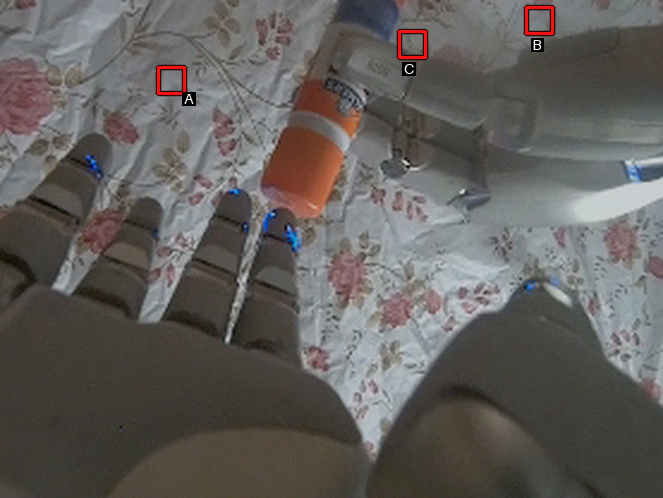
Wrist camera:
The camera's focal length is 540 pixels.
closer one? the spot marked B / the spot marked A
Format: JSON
{"result": "spot marked A"}
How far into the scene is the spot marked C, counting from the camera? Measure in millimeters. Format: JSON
{"result_mm": 748}
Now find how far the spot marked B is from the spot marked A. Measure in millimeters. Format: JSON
{"result_mm": 616}
